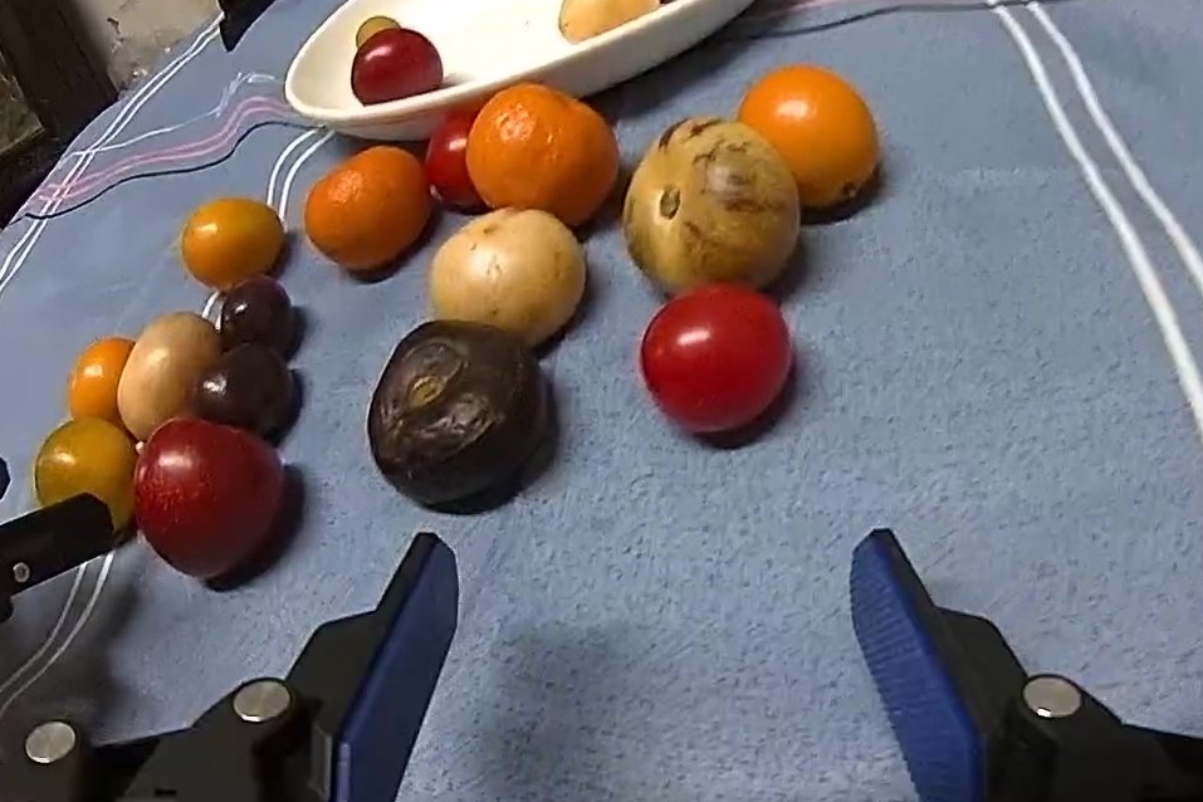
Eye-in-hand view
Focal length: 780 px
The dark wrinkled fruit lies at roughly 0.162 m from the camera.
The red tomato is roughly 0.031 m across.
